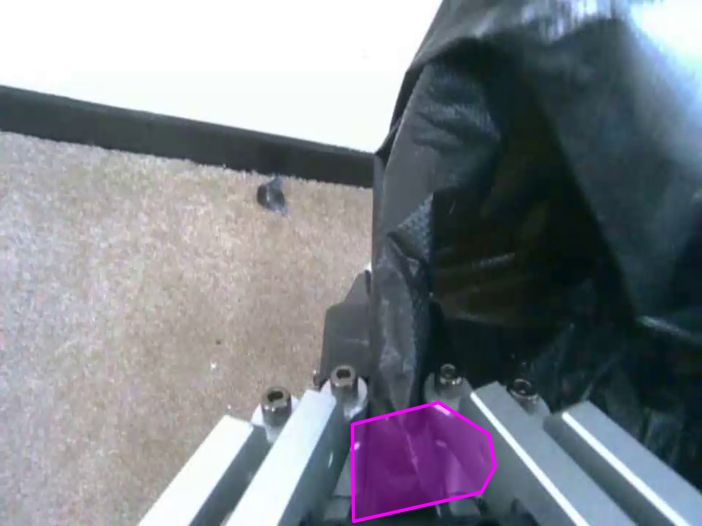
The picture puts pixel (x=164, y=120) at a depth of 458 millimetres.
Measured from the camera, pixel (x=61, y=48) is 390 millimetres away.
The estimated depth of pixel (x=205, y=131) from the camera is 474 millimetres.
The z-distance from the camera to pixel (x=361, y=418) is 98 millimetres.
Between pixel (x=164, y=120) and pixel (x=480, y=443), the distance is 493 millimetres.
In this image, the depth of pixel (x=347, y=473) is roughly 97 millimetres.
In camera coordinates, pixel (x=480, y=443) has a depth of 85 millimetres.
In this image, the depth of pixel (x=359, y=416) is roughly 97 millimetres.
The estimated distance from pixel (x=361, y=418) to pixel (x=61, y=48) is 484 millimetres.
